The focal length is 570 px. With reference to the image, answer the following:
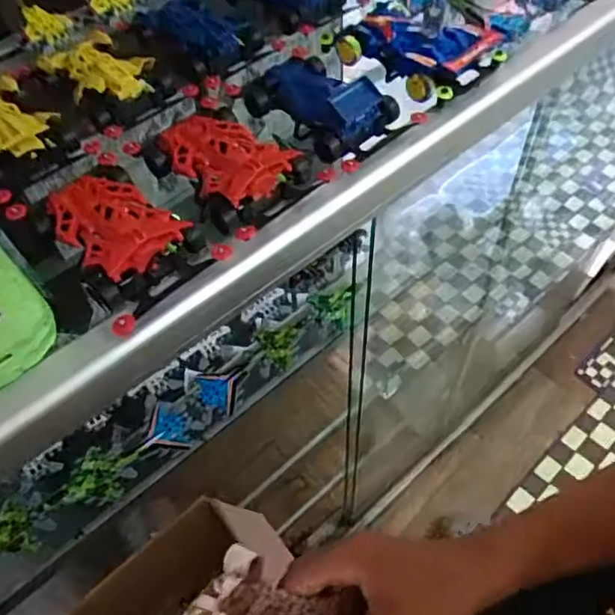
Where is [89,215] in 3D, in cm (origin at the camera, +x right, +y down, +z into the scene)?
(-14.3, -6.0, 37.1)

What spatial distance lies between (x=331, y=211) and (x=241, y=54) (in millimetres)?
201

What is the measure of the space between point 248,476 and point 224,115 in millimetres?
1027

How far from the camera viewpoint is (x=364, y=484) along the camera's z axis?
128.2cm

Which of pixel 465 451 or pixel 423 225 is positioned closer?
pixel 465 451

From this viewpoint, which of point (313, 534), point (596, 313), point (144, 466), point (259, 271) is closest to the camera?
point (259, 271)

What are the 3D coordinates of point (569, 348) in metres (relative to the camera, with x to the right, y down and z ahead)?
(0.725, 0.113, 1.570)

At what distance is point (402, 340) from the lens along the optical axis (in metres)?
1.628

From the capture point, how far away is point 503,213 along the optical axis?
73.43 inches

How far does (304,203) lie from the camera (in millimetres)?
396

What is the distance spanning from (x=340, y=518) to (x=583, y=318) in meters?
0.923

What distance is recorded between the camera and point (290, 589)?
1.144 ft

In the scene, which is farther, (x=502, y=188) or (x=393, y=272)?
(x=502, y=188)

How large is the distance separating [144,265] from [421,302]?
1402 mm

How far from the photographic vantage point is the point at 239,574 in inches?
13.20

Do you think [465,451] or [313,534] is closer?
[313,534]

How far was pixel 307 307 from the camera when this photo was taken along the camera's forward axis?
634 millimetres

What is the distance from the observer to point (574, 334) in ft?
5.253

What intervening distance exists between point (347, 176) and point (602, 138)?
206.4 centimetres

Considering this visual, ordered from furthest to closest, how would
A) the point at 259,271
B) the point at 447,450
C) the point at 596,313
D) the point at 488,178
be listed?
the point at 488,178 → the point at 596,313 → the point at 447,450 → the point at 259,271

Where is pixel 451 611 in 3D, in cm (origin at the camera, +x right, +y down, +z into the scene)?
(8.4, 17.6, 32.9)

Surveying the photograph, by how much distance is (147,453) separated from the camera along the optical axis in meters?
0.549

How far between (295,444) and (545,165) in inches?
53.83
